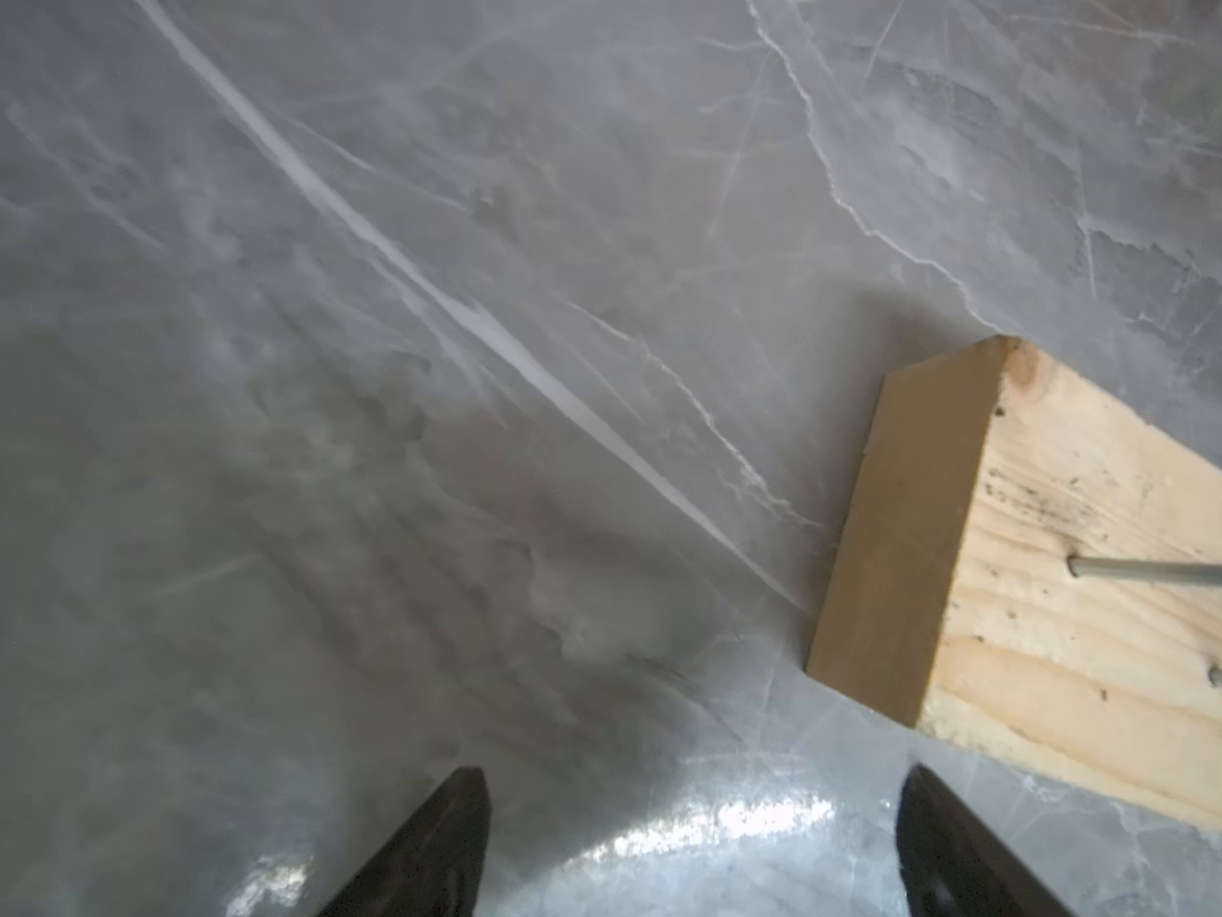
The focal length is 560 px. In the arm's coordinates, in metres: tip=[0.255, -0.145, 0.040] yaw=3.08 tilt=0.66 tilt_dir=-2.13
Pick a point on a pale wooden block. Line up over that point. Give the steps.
Pale wooden block: at (1036, 666)
Going straight down, the gripper lands at: (641, 744)
Offset right in the image: about 0.072 m
Offset up in the image: about 0.019 m
Image right, in the arm's axes = (cos(yaw), sin(yaw)) = (cos(3.08), sin(3.08)) = (-0.998, 0.062)
Image up, in the arm's axes = (-sin(yaw), cos(yaw)) = (-0.062, -0.998)
Move = offset right * image right + offset up * image up = 0.072 * (-0.998, 0.062) + 0.019 * (-0.062, -0.998) = (-0.073, -0.014) m
Target = tip + move = (0.255, -0.145) + (-0.073, -0.014) = (0.182, -0.159) m
Distance to move = sqrt((-0.073)^2 + (-0.014)^2) = 0.074 m
Lined up before moving (within 0.02 m)? 0.074 >= 0.02, so no
